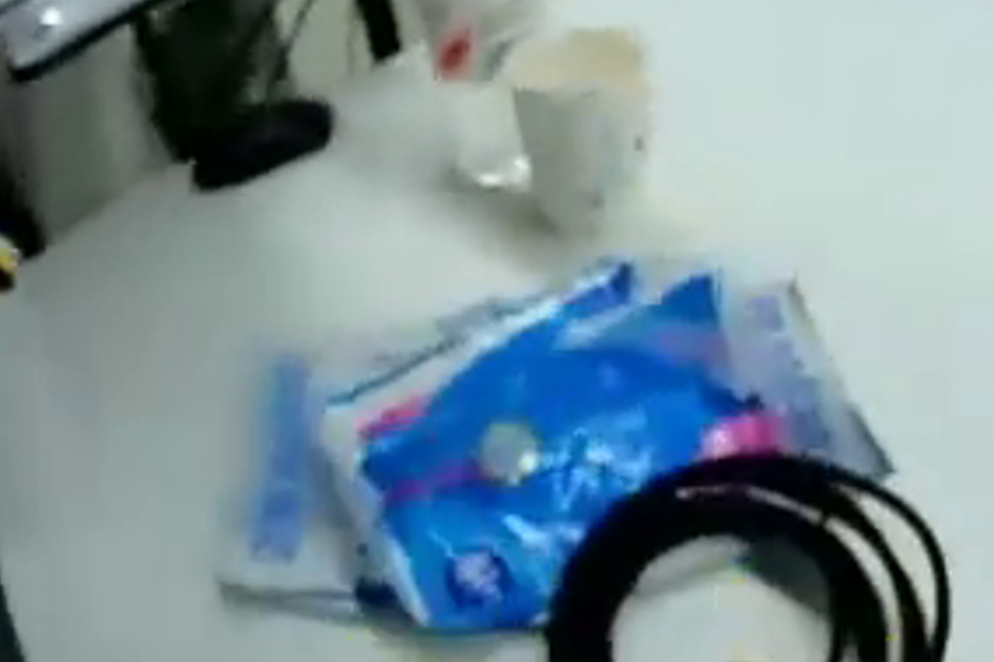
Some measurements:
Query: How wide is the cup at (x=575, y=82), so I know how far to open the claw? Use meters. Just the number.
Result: 0.053
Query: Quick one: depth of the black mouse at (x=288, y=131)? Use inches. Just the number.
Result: 16.9
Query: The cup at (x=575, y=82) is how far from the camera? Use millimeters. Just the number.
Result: 299
